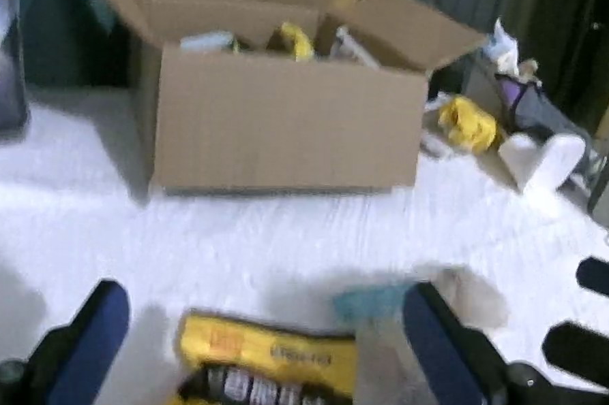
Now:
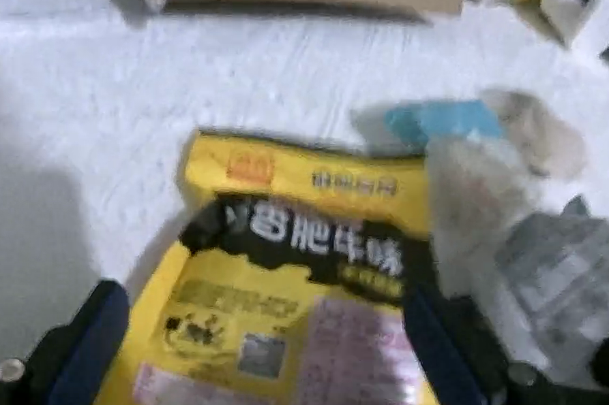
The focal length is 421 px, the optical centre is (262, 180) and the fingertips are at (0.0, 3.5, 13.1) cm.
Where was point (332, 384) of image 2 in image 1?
out of view
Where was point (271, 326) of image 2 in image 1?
out of view
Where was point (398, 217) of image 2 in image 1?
[329, 381]
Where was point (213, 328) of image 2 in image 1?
out of view
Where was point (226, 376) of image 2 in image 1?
out of view
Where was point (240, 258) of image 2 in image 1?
out of view
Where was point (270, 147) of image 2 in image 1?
[241, 326]
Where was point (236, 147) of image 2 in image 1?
[216, 325]
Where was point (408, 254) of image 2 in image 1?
out of view
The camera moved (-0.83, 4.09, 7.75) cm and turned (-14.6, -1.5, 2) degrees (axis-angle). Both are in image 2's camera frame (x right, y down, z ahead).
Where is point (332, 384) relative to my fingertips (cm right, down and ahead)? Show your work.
In image 1: out of view, so can't triangulate
Depth ~ 11.6 cm
Right of the camera ~ 2.1 cm
Down from the camera ~ 6.2 cm
Offset = (right, down, depth) - fingertips = (2.1, 6.2, 11.6) - (0.0, 3.5, 13.1) = (2.1, 2.7, -1.5) cm
Between the fingers? no
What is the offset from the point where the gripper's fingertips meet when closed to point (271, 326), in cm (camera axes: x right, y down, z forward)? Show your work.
In image 1: out of view, so can't triangulate
Depth ~ 12.6 cm
Right of the camera ~ 0.3 cm
Down from the camera ~ 4.6 cm
Offset = (right, down, depth) - fingertips = (0.3, 4.6, 12.6) - (0.0, 3.5, 13.1) = (0.3, 1.1, -0.5) cm
Between the fingers? yes
